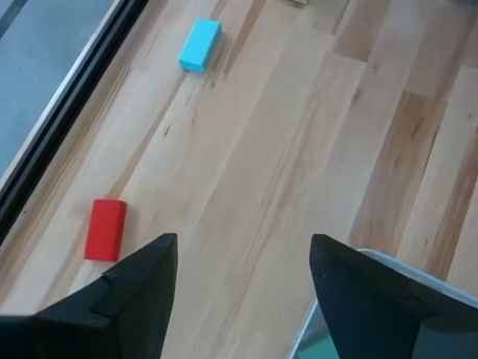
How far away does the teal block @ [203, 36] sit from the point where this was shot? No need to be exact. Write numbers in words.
fifteen inches
